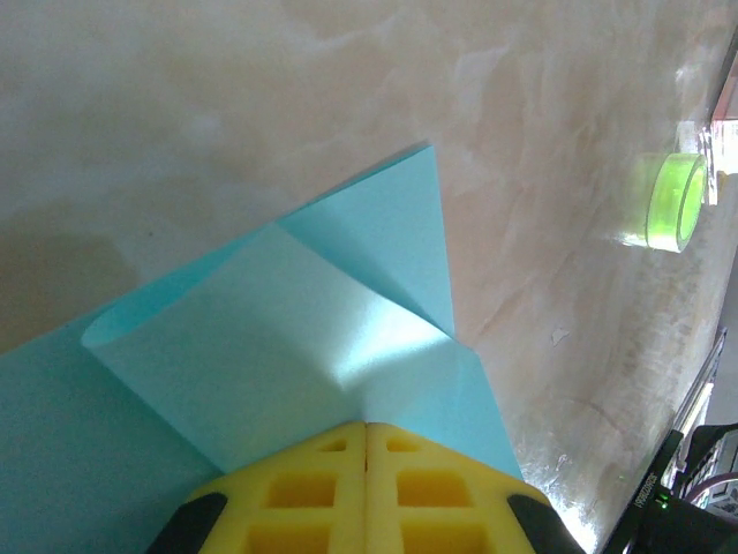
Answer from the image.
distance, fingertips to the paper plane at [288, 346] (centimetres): 3.3
